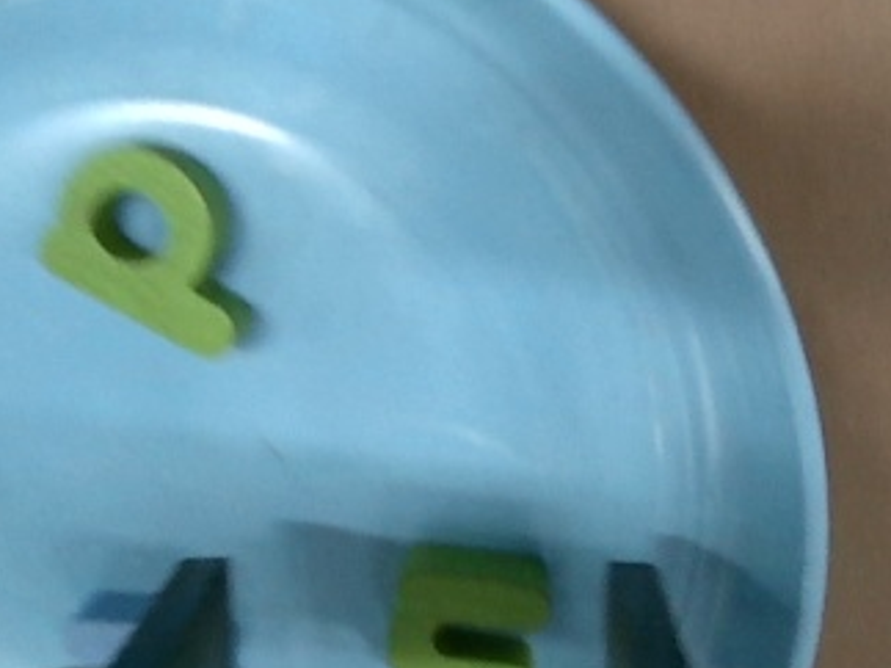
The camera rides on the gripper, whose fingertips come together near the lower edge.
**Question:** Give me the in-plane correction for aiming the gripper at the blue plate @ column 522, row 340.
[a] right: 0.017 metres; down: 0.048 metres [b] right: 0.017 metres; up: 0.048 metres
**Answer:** [b] right: 0.017 metres; up: 0.048 metres

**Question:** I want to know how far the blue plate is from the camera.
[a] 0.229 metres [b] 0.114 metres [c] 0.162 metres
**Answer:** [c] 0.162 metres

